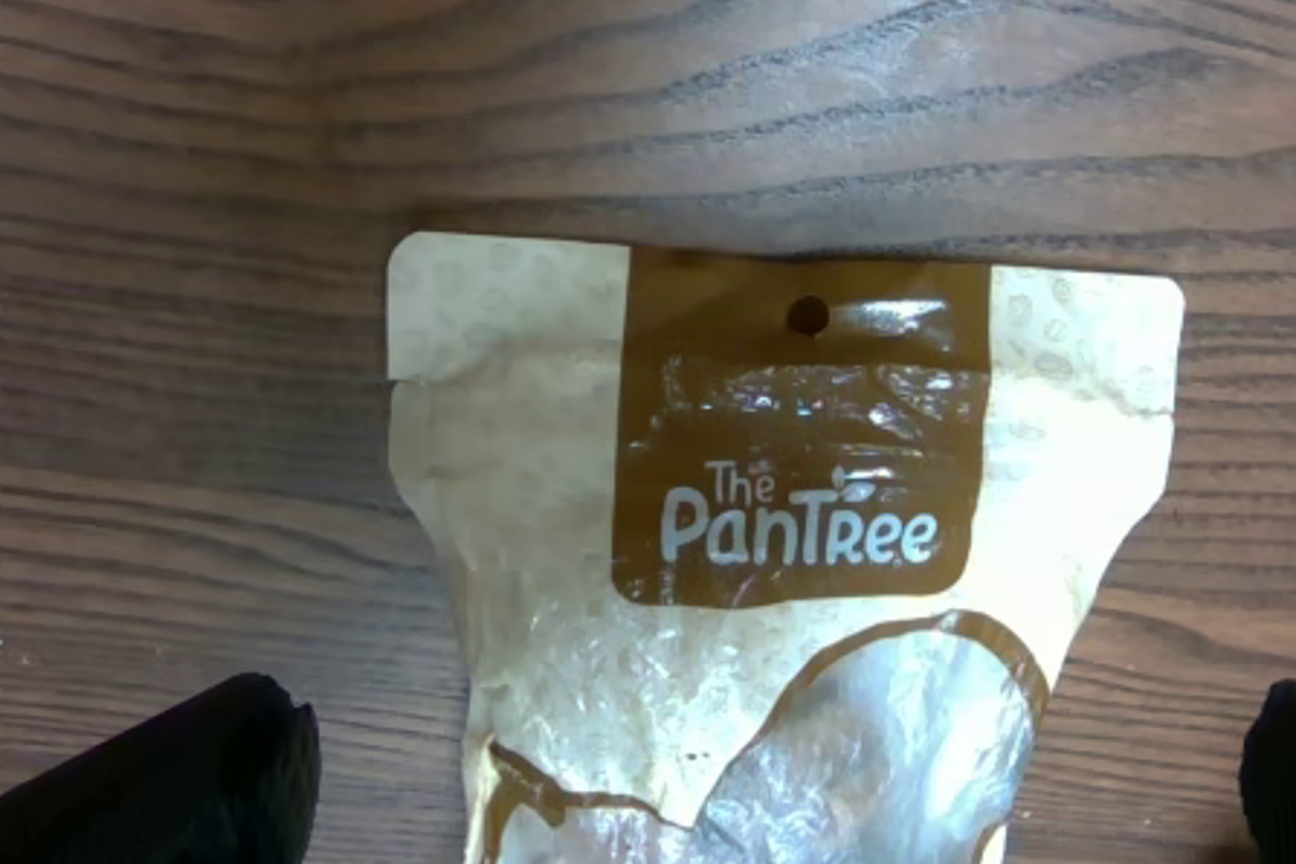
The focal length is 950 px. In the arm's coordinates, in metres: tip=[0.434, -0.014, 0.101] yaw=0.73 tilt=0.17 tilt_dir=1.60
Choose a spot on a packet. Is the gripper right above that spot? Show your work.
Packet: at (781, 479)
Spot straight below the gripper: (696, 442)
Offset right in the image ~ 0.015 m
Offset up in the image ~ -0.007 m
Image right, in the arm's axes = (cos(yaw), sin(yaw)) = (cos(0.73), sin(0.73)) = (0.745, 0.667)
Image up, in the arm's axes = (-sin(yaw), cos(yaw)) = (-0.667, 0.745)
Move = offset right * image right + offset up * image up = 0.015 * (0.745, 0.667) + (-0.007) * (-0.667, 0.745) = (0.016, 0.005) m
New position = tip + move = (0.434, -0.014) + (0.016, 0.005) = (0.450, -0.009) m
Length of the move = sqrt(0.016**2 + 0.005**2) = 0.017 m
Lined up (within 0.02 m)? 0.017 < 0.02, so yes
